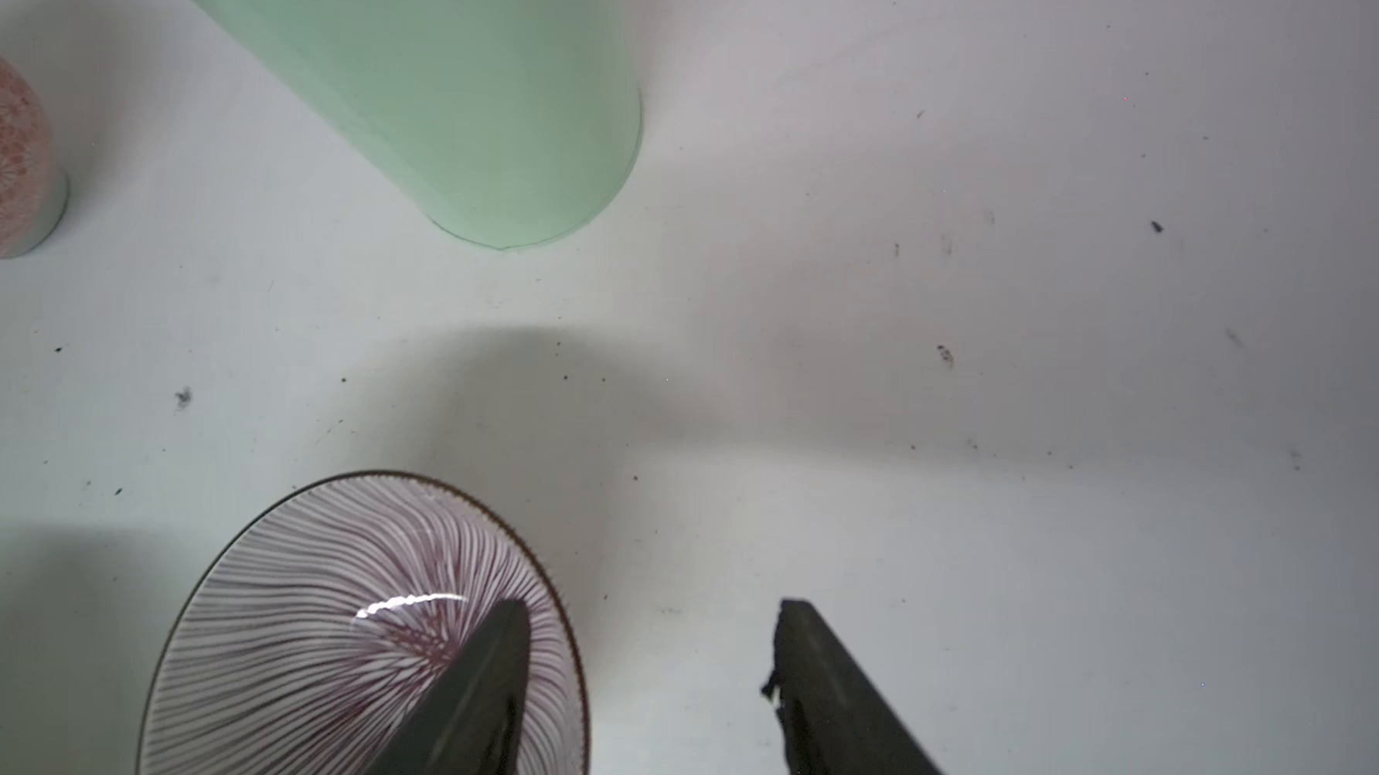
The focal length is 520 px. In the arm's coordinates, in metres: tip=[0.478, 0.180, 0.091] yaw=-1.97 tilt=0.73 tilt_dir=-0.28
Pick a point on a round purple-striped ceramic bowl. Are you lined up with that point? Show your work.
Round purple-striped ceramic bowl: at (335, 607)
Spot straight below the gripper: (671, 561)
Gap right in the picture ~ -0.105 m
Gap up in the picture ~ -0.013 m
Picture right, in the arm's axes = (cos(yaw), sin(yaw)) = (cos(-1.97), sin(-1.97)) = (-0.389, -0.921)
Picture up, in the arm's axes = (-sin(yaw), cos(yaw)) = (0.921, -0.389)
Move = gap right * picture right + gap up * picture up = -0.105 * (-0.389, -0.921) + (-0.013) * (0.921, -0.389) = (0.029, 0.102) m
Goal = tip + move = (0.478, 0.180) + (0.029, 0.102) = (0.507, 0.282) m
Length of the move = sqrt(0.029**2 + 0.102**2) = 0.106 m
Lined up (within 0.02 m)? 0.106 >= 0.02, so no
